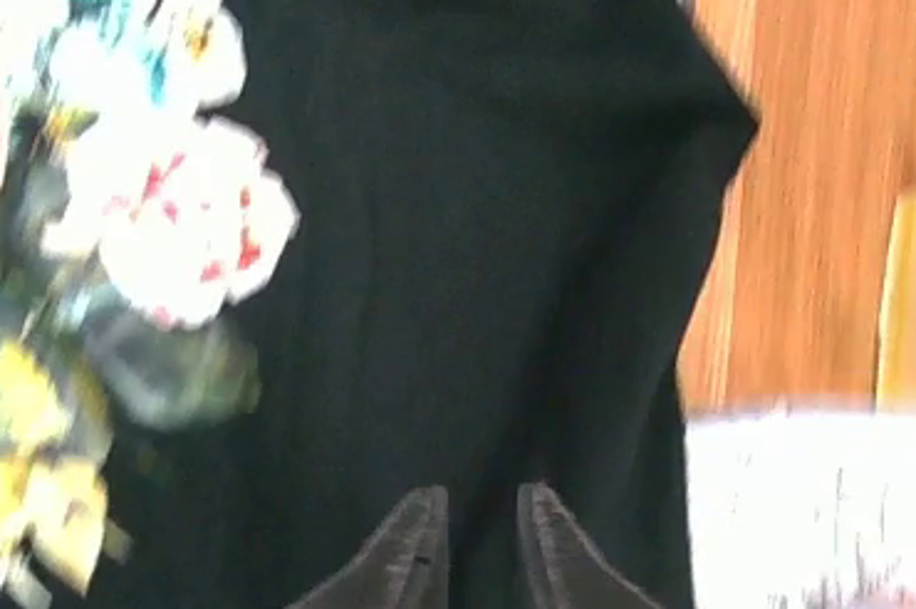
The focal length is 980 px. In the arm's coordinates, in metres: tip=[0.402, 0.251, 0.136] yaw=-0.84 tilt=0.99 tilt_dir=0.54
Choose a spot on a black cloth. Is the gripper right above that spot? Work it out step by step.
Black cloth: pixel (491, 102)
Spot straight below the gripper: (364, 494)
Gap right in the image ≈ 0.034 m
Gap up in the image ≈ 0.110 m
Image right, in the arm's axes = (cos(yaw), sin(yaw)) = (cos(-0.84), sin(-0.84)) = (0.667, -0.745)
Image up, in the arm's axes = (-sin(yaw), cos(yaw)) = (0.745, 0.667)
Move = gap right × image right + gap up × image up = 0.034 × (0.667, -0.745) + 0.110 × (0.745, 0.667) = (0.105, 0.048) m
New position = tip + move = (0.402, 0.251) + (0.105, 0.048) = (0.507, 0.299) m
Distance to move = √(0.105² + 0.048²) = 0.115 m
Lined up (within 0.02 m)? 0.115 ≥ 0.02, so no
